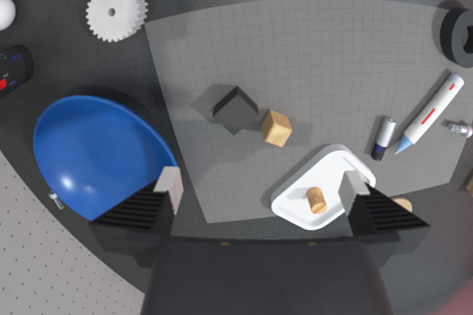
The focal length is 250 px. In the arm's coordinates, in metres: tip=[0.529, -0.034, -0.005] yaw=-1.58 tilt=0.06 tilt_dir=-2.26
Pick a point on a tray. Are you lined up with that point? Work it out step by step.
Tray: pixel (321, 179)
Going straight down, the gripper lands at: (254, 115)
Error right in the image: about 0.083 m
Error up in the image: about -0.091 m
Image right, in the arm's axes = (cos(yaw), sin(yaw)) = (cos(-1.58), sin(-1.58)) = (-0.009, -1.000)
Image up, in the arm's axes = (-sin(yaw), cos(yaw)) = (1.000, -0.009)
Move = error right * image right + error up * image up = 0.083 * (-0.009, -1.000) + (-0.091) * (1.000, -0.009) = (-0.092, -0.082) m
Target = tip + move = (0.529, -0.034) + (-0.092, -0.082) = (0.437, -0.116) m
Distance to move = sqrt((-0.092)^2 + (-0.082)^2) = 0.123 m
Lined up (within 0.02 m)? 0.123 >= 0.02, so no
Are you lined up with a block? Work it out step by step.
Block: pixel (236, 111)
Going straight down, the gripper lands at: (254, 115)
Error right in the image: about -0.015 m
Error up in the image: about 0.004 m
Image right, in the arm's axes = (cos(yaw), sin(yaw)) = (cos(-1.58), sin(-1.58)) = (-0.009, -1.000)
Image up, in the arm's axes = (-sin(yaw), cos(yaw)) = (1.000, -0.009)
Move = error right * image right + error up * image up = -0.015 * (-0.009, -1.000) + 0.004 * (1.000, -0.009) = (0.004, 0.015) m
Target = tip + move = (0.529, -0.034) + (0.004, 0.015) = (0.533, -0.019) m
Distance to move = sqrt(0.004^2 + 0.015^2) = 0.016 m
Lined up (within 0.02 m)? 0.016 < 0.02, so yes
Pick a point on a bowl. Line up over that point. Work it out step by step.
Bowl: pixel (97, 152)
Going straight down, the gripper lands at: (254, 115)
Error right in the image: about -0.175 m
Error up in the image: about -0.050 m
Image right, in the arm's axes = (cos(yaw), sin(yaw)) = (cos(-1.58), sin(-1.58)) = (-0.009, -1.000)
Image up, in the arm's axes = (-sin(yaw), cos(yaw)) = (1.000, -0.009)
Move = error right * image right + error up * image up = -0.175 * (-0.009, -1.000) + (-0.050) * (1.000, -0.009) = (-0.048, 0.175) m
Target = tip + move = (0.529, -0.034) + (-0.048, 0.175) = (0.481, 0.141) m
Distance to move = sqrt((-0.048)^2 + 0.175^2) = 0.181 m
Lined up to begin with (within 0.02 m)? 0.181 >= 0.02, so no
